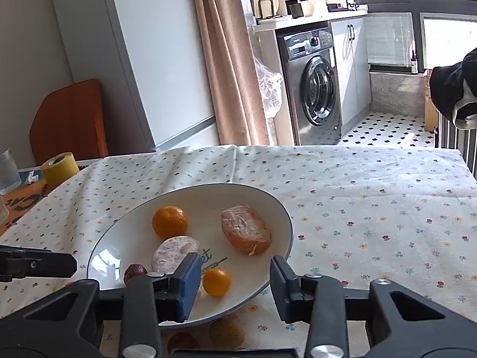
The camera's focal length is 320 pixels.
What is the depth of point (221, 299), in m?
0.269
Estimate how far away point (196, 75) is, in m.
1.243
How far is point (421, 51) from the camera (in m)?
2.173
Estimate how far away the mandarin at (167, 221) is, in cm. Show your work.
Real size: about 4.1 cm
Edges: (152, 225), (187, 217)
Apparent size = sqrt((187 - 152)^2 + (225 - 217)^2) = 36 px
Depth = focal length * real size / apparent size = 320 * 4.1 / 36 = 36.4 cm
